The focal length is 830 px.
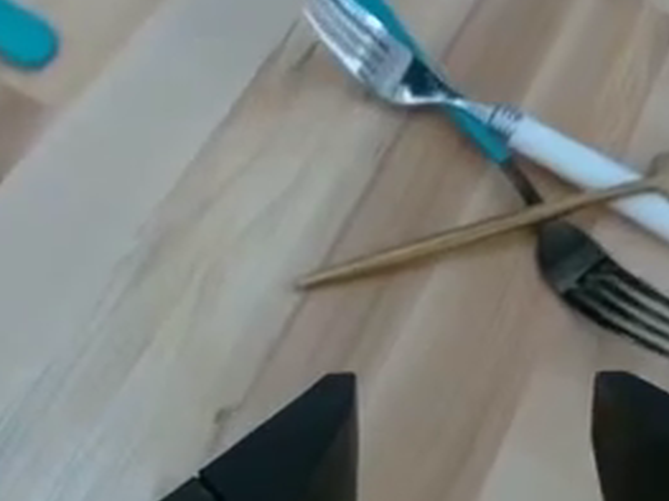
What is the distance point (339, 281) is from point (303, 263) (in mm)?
13

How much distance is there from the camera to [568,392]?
0.262m

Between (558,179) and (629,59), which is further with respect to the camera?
(629,59)

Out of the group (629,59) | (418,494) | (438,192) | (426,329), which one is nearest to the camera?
(418,494)

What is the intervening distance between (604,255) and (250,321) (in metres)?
0.123

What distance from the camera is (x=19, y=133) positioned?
0.272 meters

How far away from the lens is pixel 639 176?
0.960 feet

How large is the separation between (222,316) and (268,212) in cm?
3.9

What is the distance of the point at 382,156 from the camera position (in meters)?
0.288

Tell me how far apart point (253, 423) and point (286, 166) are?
8.8 cm

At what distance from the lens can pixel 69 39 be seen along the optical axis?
28.9 cm

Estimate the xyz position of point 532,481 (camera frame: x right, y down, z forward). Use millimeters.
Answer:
(61, 71, 248)

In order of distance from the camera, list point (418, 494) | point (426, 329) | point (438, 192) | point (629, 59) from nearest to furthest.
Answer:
1. point (418, 494)
2. point (426, 329)
3. point (438, 192)
4. point (629, 59)

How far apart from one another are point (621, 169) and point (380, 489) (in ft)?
0.472

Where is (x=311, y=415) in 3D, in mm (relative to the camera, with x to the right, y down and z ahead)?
(-2, 18, 91)

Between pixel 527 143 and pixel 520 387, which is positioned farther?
pixel 527 143

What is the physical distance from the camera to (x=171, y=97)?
0.937 ft

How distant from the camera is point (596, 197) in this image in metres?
0.285

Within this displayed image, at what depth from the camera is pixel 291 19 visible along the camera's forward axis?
30.7 centimetres

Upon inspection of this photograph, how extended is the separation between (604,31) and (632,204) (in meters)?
0.083

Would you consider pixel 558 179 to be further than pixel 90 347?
Yes

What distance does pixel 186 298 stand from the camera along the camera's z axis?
25.7cm

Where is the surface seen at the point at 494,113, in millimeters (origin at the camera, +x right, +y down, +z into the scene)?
(58, -49, 292)
